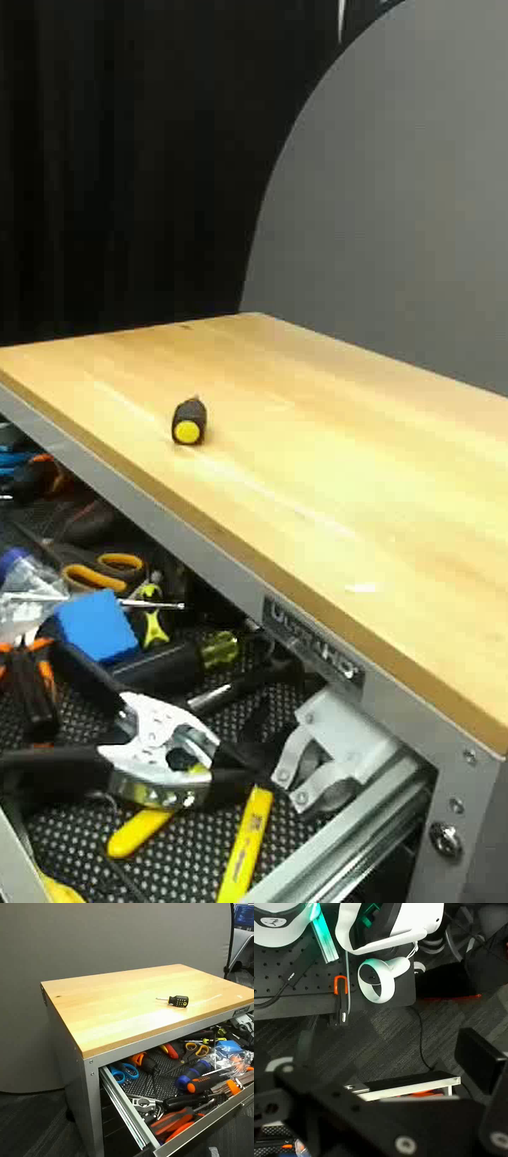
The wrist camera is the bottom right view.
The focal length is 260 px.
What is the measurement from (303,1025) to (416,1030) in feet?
2.240

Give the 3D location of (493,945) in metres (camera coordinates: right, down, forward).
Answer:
(0.355, -0.272, 0.866)

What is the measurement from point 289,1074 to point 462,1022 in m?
1.717

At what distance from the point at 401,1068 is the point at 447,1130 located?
148.6cm

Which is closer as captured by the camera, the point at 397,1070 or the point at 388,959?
the point at 388,959

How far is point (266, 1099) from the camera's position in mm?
97

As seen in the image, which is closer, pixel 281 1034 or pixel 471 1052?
pixel 471 1052

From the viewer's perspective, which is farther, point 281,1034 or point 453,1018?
point 453,1018

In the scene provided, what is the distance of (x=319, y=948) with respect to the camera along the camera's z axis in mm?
524

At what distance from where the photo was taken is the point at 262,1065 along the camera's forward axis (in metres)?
1.200

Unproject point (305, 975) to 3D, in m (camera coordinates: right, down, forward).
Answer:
(-0.155, -0.114, 0.519)

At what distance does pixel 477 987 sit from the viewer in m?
0.924

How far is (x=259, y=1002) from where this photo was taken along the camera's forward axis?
48.9cm

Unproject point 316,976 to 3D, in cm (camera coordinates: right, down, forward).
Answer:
(-13.5, -11.2, 52.8)

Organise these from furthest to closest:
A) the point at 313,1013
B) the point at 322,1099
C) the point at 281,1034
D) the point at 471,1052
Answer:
1. the point at 281,1034
2. the point at 313,1013
3. the point at 471,1052
4. the point at 322,1099

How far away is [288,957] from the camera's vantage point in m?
0.500

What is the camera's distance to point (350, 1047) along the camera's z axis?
142.4 centimetres

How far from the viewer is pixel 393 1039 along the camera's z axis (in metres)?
1.527

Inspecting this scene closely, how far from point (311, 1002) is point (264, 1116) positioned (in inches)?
18.06

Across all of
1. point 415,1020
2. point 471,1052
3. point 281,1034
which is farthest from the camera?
point 415,1020

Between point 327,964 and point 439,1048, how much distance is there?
1238mm

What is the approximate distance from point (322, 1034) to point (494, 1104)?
1318mm

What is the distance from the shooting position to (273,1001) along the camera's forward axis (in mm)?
493
